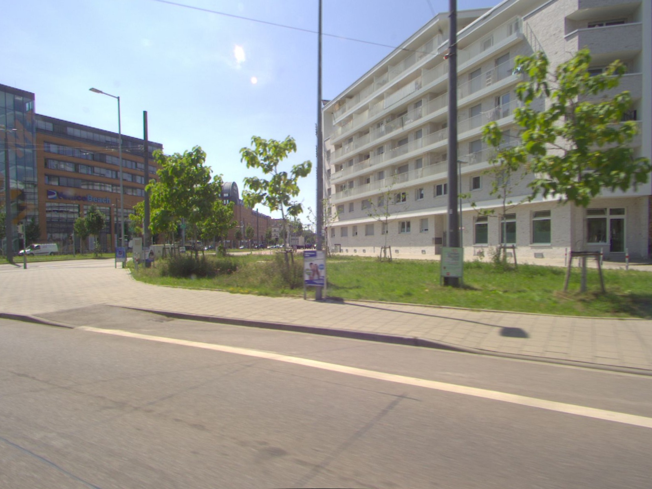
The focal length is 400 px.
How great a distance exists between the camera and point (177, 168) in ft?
58.6

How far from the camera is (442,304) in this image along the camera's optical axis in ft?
30.9

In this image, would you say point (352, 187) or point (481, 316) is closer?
point (481, 316)

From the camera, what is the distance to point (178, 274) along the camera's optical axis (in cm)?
1747

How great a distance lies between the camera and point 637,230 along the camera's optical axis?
25.9 metres

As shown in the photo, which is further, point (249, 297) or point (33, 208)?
point (33, 208)

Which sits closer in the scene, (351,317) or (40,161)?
(351,317)

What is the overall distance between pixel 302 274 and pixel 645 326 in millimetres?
8575

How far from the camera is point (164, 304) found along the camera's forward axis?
1037 centimetres

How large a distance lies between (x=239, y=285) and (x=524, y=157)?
887cm

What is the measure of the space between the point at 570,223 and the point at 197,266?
2352 cm

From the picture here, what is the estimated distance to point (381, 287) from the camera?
12.5 meters

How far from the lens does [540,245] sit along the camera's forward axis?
28.4 m

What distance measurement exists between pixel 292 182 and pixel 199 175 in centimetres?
608

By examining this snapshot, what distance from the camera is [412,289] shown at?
11836mm

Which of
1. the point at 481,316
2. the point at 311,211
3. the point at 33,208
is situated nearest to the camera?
the point at 481,316

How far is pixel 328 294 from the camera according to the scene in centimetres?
1105

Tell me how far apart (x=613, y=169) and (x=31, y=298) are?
15.4 metres

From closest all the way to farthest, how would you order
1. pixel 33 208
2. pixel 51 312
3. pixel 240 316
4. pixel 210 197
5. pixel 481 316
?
pixel 481 316, pixel 240 316, pixel 51 312, pixel 210 197, pixel 33 208

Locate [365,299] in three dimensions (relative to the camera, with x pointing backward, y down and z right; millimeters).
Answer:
(-10379, 1364, 1023)

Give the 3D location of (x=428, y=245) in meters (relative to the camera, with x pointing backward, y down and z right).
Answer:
(-39.75, 0.11, 10.07)

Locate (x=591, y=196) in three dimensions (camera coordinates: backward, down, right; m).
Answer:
(-8.64, -0.98, 5.62)

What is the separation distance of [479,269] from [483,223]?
16.6 metres
